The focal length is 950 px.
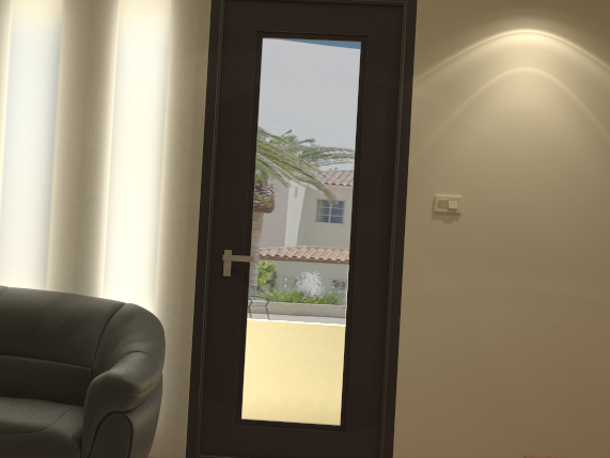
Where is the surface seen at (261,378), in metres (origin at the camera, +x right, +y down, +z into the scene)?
(-0.22, 0.74, 4.69)

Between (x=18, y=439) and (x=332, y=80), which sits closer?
(x=18, y=439)

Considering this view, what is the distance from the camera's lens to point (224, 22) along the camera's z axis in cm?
470

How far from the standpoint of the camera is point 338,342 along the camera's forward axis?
4687 mm

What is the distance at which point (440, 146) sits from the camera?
15.2 ft

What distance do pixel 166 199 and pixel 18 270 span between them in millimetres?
816

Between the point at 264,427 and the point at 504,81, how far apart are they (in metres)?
2.06

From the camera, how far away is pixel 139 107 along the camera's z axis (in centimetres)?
466

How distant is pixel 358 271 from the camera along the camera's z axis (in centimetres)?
466

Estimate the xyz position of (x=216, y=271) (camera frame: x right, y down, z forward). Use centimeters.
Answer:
(-44, 21, 467)

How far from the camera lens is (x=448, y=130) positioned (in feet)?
15.3

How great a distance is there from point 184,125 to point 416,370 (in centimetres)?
165

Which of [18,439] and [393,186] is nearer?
[18,439]

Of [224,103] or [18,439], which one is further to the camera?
[224,103]

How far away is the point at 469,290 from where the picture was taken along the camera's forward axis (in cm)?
463

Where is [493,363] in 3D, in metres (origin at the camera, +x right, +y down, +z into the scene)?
(0.91, 0.65, 4.62)

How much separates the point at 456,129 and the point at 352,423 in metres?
1.52

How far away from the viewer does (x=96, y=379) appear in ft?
11.9

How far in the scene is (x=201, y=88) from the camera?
15.3 feet

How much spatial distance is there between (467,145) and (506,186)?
0.27m

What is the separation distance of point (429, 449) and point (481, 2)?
7.18 ft
